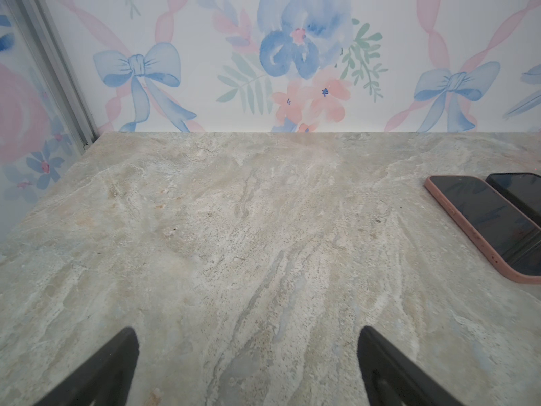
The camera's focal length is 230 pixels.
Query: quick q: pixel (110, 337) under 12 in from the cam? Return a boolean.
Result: true
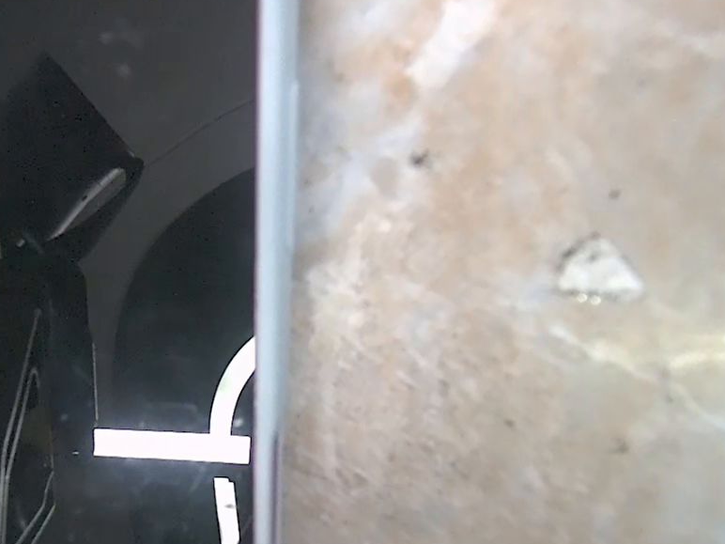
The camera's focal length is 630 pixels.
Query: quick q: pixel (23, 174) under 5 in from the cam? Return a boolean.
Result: true
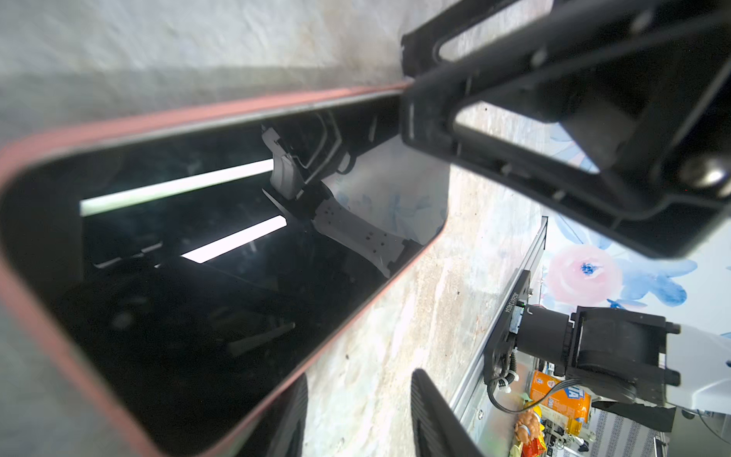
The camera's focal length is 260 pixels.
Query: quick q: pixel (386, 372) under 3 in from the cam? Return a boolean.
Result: false
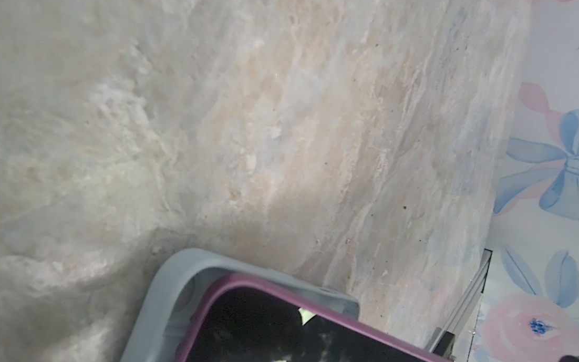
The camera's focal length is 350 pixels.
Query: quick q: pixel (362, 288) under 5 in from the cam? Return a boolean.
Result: false
